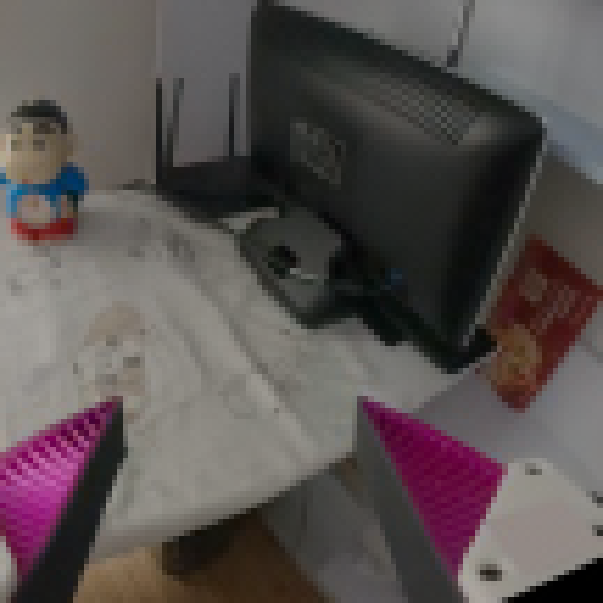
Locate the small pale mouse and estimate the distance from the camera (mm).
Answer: This image doesn't seem to have a small pale mouse in it.
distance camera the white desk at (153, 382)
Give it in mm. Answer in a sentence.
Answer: The distance between the lens and the white desk at (153, 382) is 577 millimeters.
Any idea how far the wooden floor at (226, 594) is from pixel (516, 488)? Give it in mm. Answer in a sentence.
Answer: distance from the wooden floor at (226, 594) to pixel (516, 488) is roughly 1334 millimeters
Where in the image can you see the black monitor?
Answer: (393, 175)
